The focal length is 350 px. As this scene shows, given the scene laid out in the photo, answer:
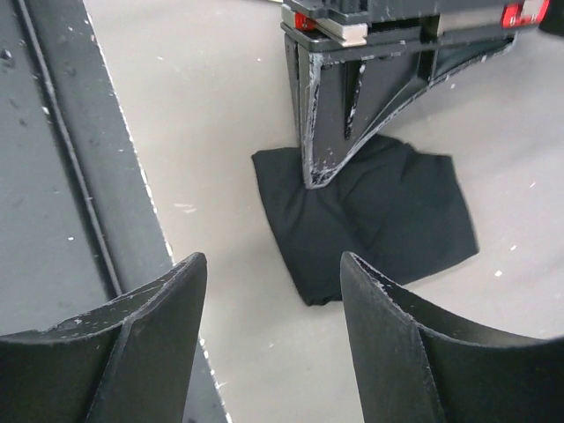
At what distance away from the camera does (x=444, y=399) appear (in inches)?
2.38

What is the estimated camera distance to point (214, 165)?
212mm

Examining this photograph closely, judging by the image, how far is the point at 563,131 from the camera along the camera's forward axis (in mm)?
242

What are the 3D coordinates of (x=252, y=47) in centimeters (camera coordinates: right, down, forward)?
(-1.9, -10.8, 22.1)

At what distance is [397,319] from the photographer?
0.267ft

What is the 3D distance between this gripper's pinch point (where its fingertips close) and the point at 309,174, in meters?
0.066

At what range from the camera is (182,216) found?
20.7cm

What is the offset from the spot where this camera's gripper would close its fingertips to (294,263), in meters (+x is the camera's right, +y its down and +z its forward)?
(0.011, 0.010, 0.060)

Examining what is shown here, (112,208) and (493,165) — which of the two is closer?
(112,208)

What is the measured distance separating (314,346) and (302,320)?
0.017 m

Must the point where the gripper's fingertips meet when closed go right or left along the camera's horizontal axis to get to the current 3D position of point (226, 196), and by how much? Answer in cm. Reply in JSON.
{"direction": "left", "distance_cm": 3.0}

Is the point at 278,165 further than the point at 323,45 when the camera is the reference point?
Yes

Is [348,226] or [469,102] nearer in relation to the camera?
[348,226]

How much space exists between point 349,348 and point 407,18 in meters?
0.179

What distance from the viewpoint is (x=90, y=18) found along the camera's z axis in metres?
0.212

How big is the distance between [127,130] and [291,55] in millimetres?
109

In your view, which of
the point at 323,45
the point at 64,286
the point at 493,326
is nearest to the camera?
the point at 323,45

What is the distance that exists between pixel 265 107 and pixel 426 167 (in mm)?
113

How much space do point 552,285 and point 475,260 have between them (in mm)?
58

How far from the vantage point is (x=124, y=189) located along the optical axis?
8.30 inches

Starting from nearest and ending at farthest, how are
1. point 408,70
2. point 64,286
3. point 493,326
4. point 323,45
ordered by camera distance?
point 323,45, point 408,70, point 64,286, point 493,326

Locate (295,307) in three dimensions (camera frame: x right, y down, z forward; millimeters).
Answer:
(8, 56, 210)

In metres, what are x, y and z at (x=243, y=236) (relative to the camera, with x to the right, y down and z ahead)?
(-0.023, 0.013, 0.210)

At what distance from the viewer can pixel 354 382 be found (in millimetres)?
210

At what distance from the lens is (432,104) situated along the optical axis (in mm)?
232

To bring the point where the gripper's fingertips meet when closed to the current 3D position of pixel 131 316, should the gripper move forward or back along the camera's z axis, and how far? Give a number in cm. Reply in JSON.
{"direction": "back", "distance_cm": 6.9}

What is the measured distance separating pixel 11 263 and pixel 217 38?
0.588 ft
